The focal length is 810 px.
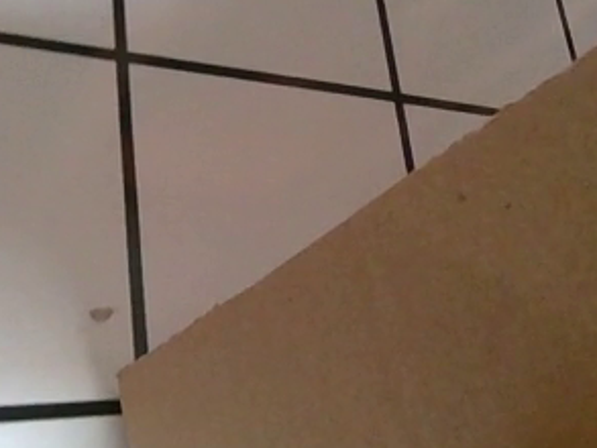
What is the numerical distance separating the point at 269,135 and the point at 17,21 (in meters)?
0.080

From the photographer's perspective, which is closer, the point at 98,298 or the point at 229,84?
the point at 98,298

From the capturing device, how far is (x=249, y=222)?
0.236 meters

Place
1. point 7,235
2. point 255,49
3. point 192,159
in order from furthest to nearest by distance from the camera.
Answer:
point 255,49 → point 192,159 → point 7,235

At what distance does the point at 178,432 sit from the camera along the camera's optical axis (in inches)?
6.69

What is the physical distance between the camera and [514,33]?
1.076 ft

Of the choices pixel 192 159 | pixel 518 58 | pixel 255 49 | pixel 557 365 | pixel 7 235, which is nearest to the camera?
pixel 557 365

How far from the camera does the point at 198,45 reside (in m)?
0.248

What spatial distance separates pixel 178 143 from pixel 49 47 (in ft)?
0.145

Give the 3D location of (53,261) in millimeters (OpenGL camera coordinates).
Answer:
(-62, -10, -203)

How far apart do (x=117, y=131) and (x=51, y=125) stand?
0.018 metres

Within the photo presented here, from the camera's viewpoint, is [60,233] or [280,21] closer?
[60,233]

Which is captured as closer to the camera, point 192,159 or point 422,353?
point 422,353

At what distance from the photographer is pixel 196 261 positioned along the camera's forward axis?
0.733 ft

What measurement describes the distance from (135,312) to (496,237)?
13.3 centimetres

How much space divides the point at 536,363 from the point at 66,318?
0.138 meters

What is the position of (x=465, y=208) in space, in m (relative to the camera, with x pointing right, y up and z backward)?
(0.021, 0.002, -0.100)

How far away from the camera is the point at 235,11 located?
259 mm

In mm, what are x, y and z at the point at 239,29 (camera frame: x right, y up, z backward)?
(-19, 62, -258)

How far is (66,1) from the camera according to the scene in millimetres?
230

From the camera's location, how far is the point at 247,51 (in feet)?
0.841

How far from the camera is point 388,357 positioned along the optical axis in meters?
0.113
